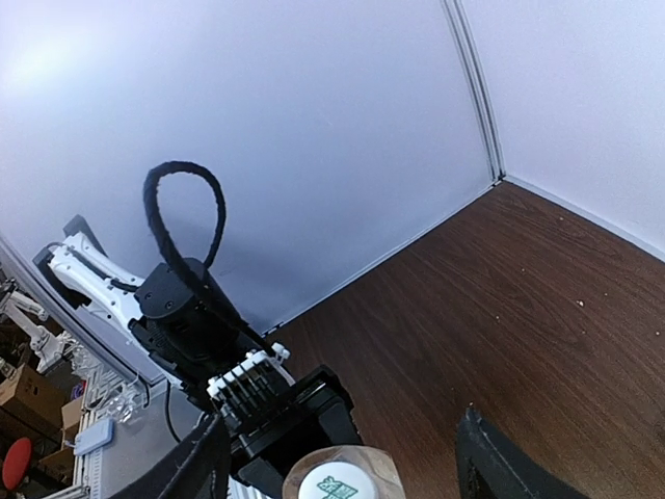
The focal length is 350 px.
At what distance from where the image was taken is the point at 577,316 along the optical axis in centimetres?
44.6

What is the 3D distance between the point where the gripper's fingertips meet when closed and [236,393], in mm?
90

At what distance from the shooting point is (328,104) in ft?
1.987

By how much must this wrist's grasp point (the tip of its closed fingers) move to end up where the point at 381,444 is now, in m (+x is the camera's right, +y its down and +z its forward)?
(0.060, 0.221, 0.348)

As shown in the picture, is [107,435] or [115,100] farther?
[107,435]

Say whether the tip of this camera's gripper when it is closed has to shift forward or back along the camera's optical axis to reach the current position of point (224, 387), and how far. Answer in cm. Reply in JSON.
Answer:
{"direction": "forward", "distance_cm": 6.8}

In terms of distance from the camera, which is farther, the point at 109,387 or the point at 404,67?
the point at 109,387

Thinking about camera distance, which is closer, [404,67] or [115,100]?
[115,100]

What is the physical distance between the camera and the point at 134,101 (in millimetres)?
474

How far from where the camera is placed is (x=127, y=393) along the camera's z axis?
68.4cm

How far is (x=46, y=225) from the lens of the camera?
485mm

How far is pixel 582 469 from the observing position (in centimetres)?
29.2

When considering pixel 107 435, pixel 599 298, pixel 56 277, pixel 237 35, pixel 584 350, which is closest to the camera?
pixel 56 277

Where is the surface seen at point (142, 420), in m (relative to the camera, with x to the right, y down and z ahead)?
(-0.437, 0.387, 0.642)

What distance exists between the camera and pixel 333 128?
2.061 feet

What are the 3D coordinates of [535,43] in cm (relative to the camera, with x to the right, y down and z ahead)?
(35.1, -36.3, 48.5)

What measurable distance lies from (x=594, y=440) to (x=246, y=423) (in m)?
0.417

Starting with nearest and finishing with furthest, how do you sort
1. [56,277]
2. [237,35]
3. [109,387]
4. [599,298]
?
[56,277]
[599,298]
[237,35]
[109,387]

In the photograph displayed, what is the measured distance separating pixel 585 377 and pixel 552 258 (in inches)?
9.34

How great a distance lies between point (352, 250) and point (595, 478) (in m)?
0.612

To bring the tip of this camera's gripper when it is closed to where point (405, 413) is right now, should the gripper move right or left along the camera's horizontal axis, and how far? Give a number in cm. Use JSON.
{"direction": "right", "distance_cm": 9.6}

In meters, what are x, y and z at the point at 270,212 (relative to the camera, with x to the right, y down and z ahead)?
(-0.126, -0.065, 0.650)

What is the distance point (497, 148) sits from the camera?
2.511 feet

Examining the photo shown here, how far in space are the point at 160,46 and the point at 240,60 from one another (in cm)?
13.8

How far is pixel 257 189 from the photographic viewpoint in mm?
622

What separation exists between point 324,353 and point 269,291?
0.599 ft

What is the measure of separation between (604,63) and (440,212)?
1.616 feet
